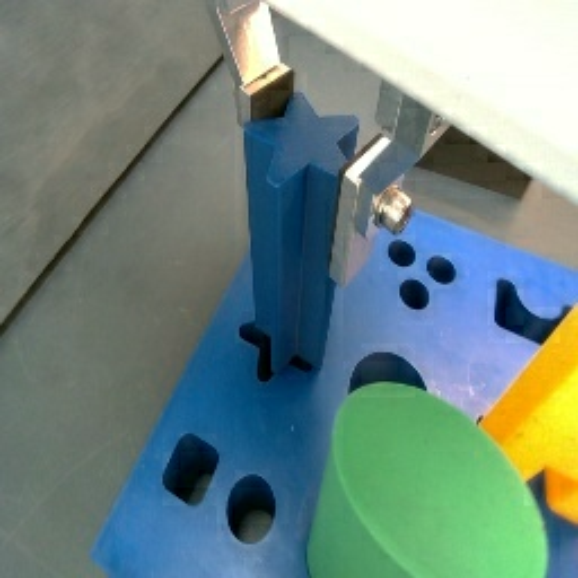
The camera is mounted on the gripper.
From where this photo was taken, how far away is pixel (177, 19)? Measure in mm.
418 millimetres
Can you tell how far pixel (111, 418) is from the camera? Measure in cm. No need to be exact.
24 centimetres
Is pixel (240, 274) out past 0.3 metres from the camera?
No
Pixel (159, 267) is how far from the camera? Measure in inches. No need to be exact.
12 inches
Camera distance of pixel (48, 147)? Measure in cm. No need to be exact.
30 centimetres
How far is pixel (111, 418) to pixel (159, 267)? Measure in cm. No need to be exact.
10 centimetres
